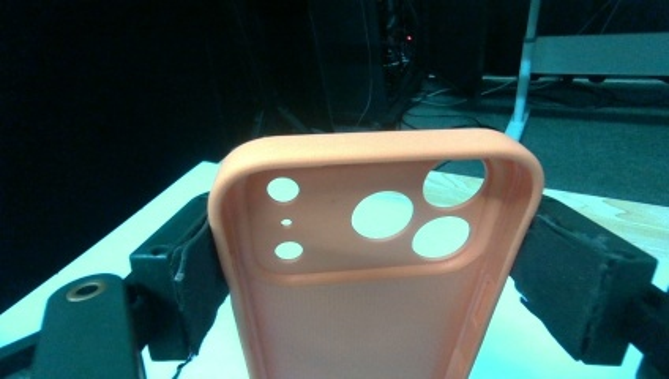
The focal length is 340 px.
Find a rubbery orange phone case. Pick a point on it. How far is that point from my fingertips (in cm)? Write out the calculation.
Where the fingertips would meet: at (360, 214), depth ≈ 11.2 cm
Rubbery orange phone case: at (355, 308), depth ≈ 9.7 cm
Ahead = object depth - fingertip depth = 9.7 - 11.2 = -1.5 cm
Right of the fingertips ≈ -0.3 cm
Down from the fingertips ≈ 2.5 cm
Distance = √(ahead² + right² + down²) = √((-1.5)² + (-0.3)² + 2.5²) = 2.9 cm
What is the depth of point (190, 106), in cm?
124.7
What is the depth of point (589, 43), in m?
1.26
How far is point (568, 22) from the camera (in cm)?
142.5
